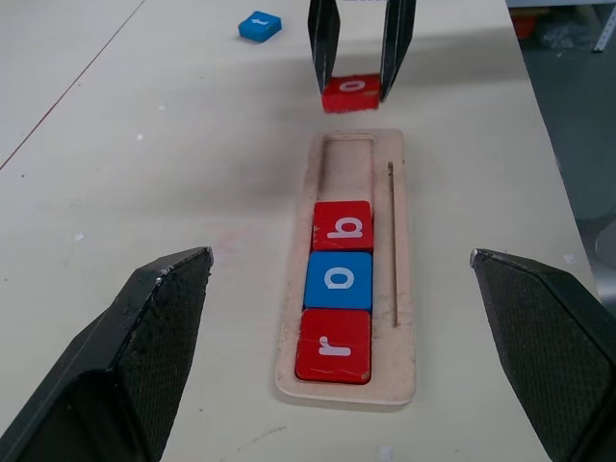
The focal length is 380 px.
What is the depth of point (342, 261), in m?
0.18
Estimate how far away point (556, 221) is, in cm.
19.7
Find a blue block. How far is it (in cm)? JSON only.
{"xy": [261, 25], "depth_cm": 33.8}
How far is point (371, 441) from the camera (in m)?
0.14
